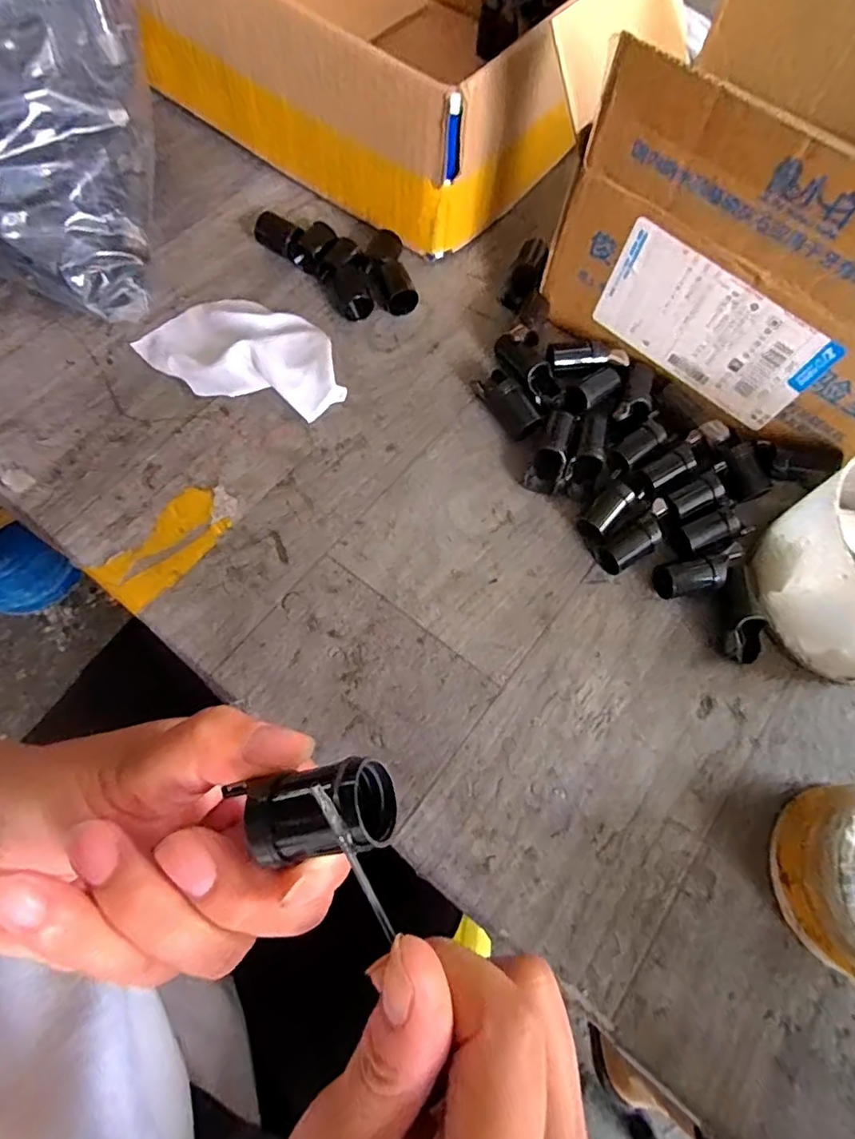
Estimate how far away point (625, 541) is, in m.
0.324
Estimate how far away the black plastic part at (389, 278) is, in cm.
40.2
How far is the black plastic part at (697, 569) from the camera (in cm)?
32.9
